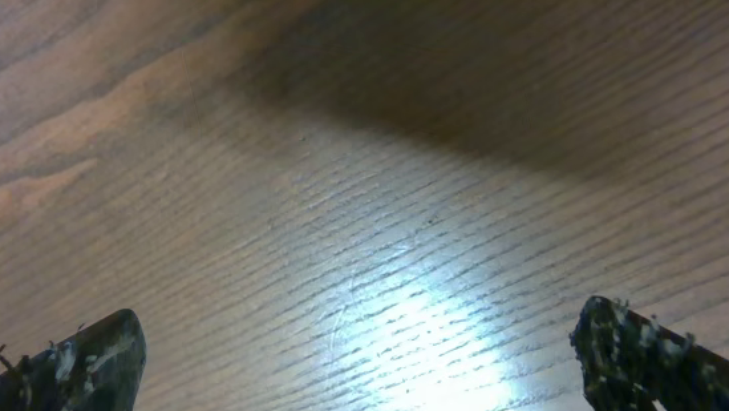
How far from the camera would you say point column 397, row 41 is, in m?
0.144m
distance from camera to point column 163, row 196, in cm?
16.6cm
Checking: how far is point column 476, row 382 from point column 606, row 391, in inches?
3.3in
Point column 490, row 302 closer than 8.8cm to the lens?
Nope
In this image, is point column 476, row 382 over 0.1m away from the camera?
Yep
